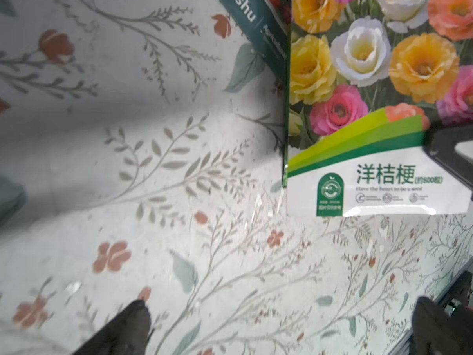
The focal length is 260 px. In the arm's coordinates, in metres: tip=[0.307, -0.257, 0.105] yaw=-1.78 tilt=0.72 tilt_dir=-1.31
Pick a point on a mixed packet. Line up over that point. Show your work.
Mixed packet: pixel (380, 51)
Spot straight below the gripper: (193, 235)
Error right in the image ≈ 0.086 m
Error up in the image ≈ 0.098 m
Image right, in the arm's axes = (cos(yaw), sin(yaw)) = (cos(-1.78), sin(-1.78)) = (-0.208, -0.978)
Image up, in the arm's axes = (-sin(yaw), cos(yaw)) = (0.978, -0.208)
Move = error right × image right + error up × image up = 0.086 × (-0.208, -0.978) + 0.098 × (0.978, -0.208) = (0.078, -0.104) m
Goal = tip + move = (0.307, -0.257) + (0.078, -0.104) = (0.385, -0.361) m
Distance to move = √(0.078² + (-0.104)²) = 0.130 m
Lined up before moving (within 0.02 m)? 0.130 ≥ 0.02, so no
